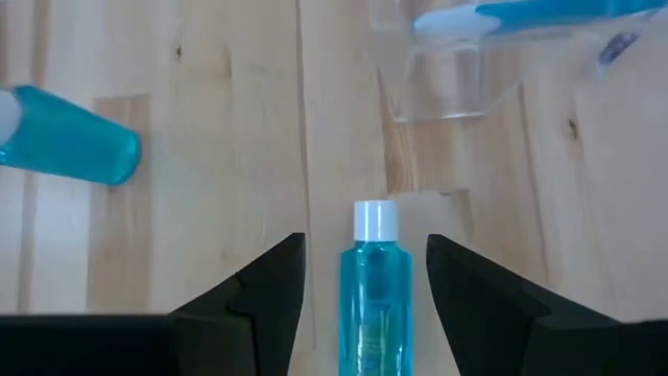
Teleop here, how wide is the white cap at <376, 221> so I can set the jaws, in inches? About 0.8 inches.
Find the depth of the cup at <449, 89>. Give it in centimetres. About 18.6 centimetres.
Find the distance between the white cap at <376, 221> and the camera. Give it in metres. About 0.163 metres.
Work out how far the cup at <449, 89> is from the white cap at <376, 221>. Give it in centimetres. About 8.6 centimetres.
